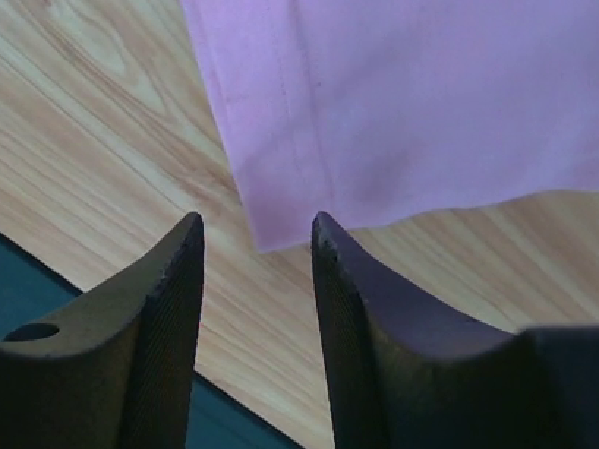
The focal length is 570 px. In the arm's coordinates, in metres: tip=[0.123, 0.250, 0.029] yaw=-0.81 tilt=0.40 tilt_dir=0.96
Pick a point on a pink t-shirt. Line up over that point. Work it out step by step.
Pink t-shirt: pixel (454, 5)
Spot straight below the gripper: (263, 194)
Gap right in the picture ~ 0.046 m
Gap up in the picture ~ 0.057 m
Picture right, in the arm's axes = (cos(yaw), sin(yaw)) = (cos(-0.81), sin(-0.81)) = (0.689, -0.724)
Picture up, in the arm's axes = (-sin(yaw), cos(yaw)) = (0.724, 0.689)
Move = gap right * picture right + gap up * picture up = 0.046 * (0.689, -0.724) + 0.057 * (0.724, 0.689) = (0.073, 0.006) m
Target = tip + move = (0.123, 0.250) + (0.073, 0.006) = (0.196, 0.256) m
Distance to move = sqrt(0.073**2 + 0.006**2) = 0.073 m
Lined up already (within 0.02 m)? 0.073 >= 0.02, so no
